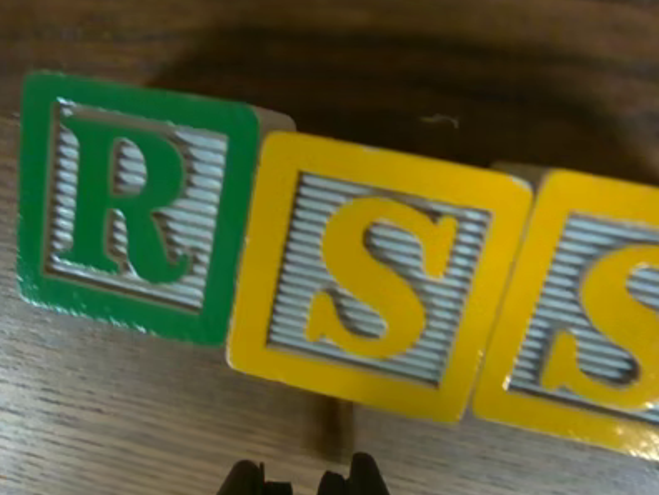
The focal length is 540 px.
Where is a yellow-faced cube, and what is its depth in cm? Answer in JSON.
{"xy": [385, 229], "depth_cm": 6.4}
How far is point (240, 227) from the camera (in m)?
0.07
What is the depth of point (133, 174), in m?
0.07
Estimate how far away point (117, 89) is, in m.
0.07
